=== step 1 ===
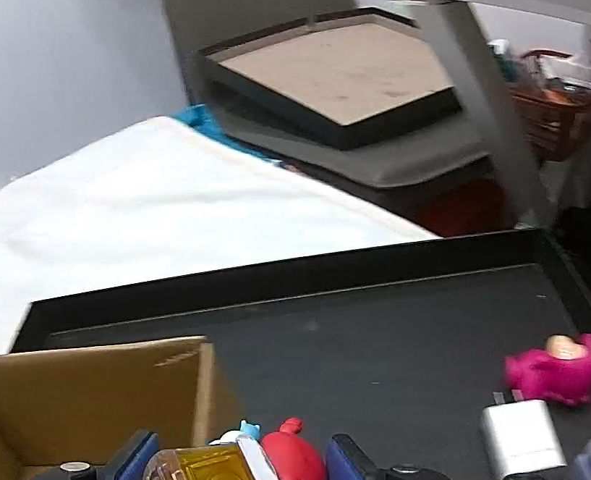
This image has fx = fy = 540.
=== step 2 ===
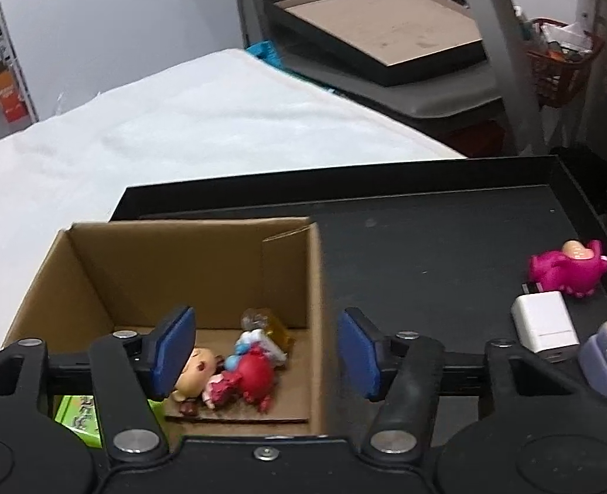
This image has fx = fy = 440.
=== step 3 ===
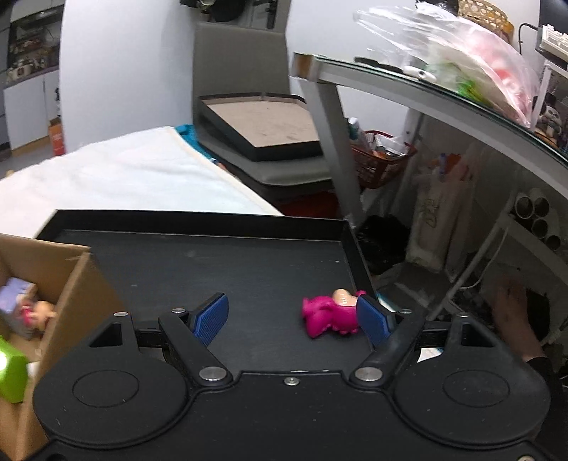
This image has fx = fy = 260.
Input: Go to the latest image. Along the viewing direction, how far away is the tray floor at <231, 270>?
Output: Roughly 10.8 in.
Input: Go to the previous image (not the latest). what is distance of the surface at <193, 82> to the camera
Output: The camera is 24.6 in from the surface at <193, 82>.
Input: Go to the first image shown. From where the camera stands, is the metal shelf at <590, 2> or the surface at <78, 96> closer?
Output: The closer one is the metal shelf at <590, 2>.
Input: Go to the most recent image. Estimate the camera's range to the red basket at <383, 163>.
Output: Around 18.9 in.
